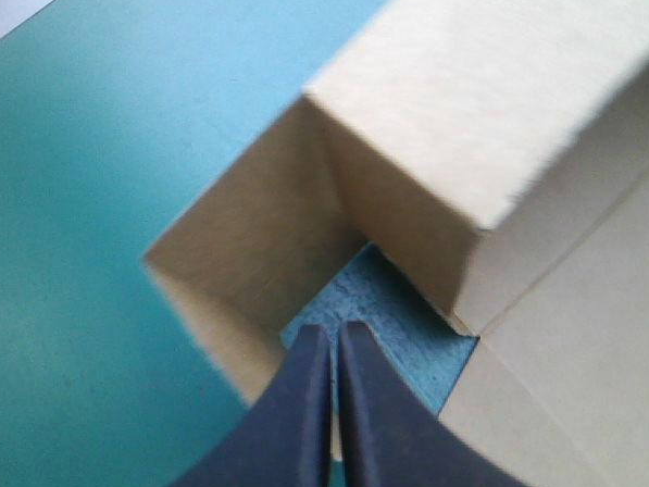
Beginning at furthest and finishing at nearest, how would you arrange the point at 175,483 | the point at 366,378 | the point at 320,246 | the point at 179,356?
the point at 179,356 → the point at 320,246 → the point at 366,378 → the point at 175,483

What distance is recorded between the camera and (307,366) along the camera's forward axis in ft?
0.316

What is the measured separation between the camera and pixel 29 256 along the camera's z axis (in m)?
0.424

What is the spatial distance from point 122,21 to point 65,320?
26.4cm

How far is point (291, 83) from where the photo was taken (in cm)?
44.0

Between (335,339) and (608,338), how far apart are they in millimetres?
184

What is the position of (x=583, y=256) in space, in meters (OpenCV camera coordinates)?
(0.182, 0.009, 0.382)

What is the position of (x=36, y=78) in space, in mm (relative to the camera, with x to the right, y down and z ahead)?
(-251, -144, 469)

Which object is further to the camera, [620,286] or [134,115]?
[134,115]

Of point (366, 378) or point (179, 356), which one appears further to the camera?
point (179, 356)

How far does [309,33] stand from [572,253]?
0.273 metres

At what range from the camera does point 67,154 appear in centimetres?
44.5

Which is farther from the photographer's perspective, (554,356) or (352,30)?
(352,30)

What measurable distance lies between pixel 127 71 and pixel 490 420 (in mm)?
397

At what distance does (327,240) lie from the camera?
32.5 cm

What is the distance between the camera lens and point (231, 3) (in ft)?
1.530

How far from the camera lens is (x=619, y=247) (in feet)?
1.251

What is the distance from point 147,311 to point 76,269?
6.8 centimetres

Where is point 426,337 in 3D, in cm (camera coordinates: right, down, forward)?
(7.1, 6.6, 37.9)

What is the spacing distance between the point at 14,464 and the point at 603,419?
397 millimetres

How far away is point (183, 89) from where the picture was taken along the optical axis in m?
0.450

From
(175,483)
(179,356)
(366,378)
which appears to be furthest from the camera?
(179,356)

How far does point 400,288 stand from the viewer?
1.276ft
